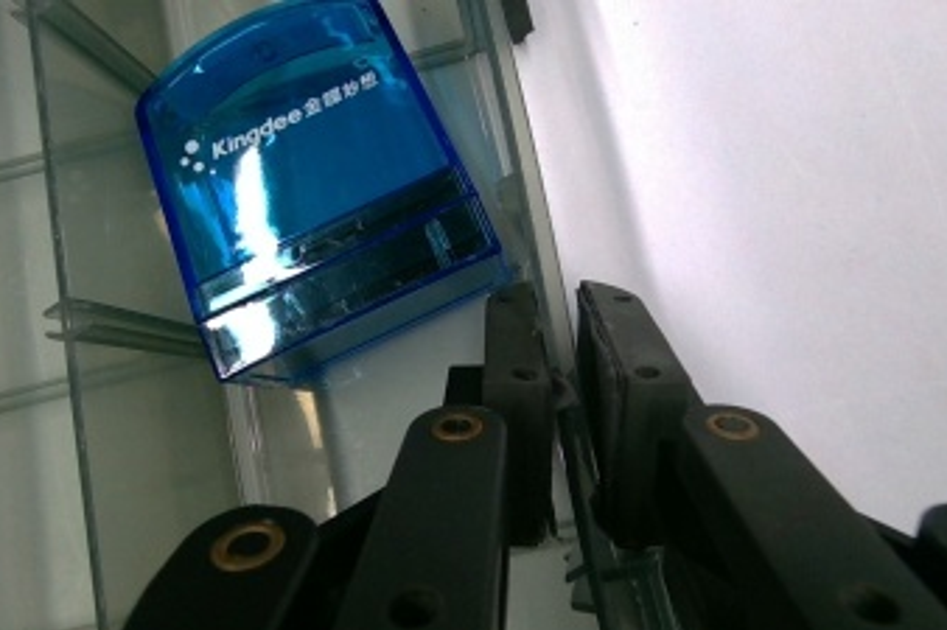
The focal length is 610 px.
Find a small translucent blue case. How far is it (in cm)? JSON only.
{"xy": [332, 231], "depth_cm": 9.7}
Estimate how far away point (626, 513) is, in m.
0.08
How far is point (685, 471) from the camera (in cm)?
7.0
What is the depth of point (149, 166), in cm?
10.4
